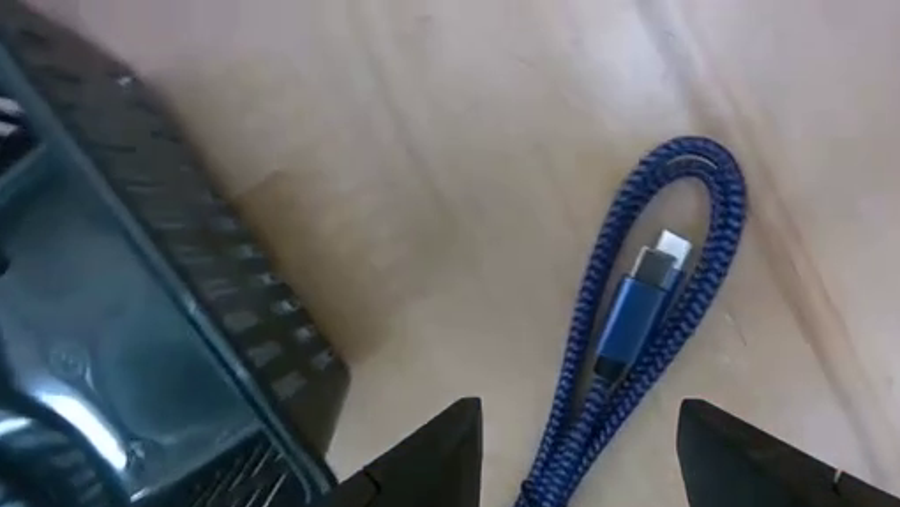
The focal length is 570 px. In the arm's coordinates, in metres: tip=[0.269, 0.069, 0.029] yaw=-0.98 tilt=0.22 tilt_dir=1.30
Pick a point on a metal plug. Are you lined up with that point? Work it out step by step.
Metal plug: at (630, 318)
Going straight down, the gripper lands at: (589, 390)
Error right in the image ~ 0.009 m
Error up in the image ~ 0.017 m
Image right, in the arm's axes = (cos(yaw), sin(yaw)) = (cos(-0.98), sin(-0.98)) = (0.557, -0.830)
Image up, in the arm's axes = (-sin(yaw), cos(yaw)) = (0.830, 0.557)
Move = error right * image right + error up * image up = 0.009 * (0.557, -0.830) + 0.017 * (0.830, 0.557) = (0.019, 0.002) m
Target = tip + move = (0.269, 0.069) + (0.019, 0.002) = (0.288, 0.071) m
Distance to move = sqrt(0.019**2 + 0.002**2) = 0.019 m
Lined up (within 0.02 m)? 0.019 < 0.02, so yes
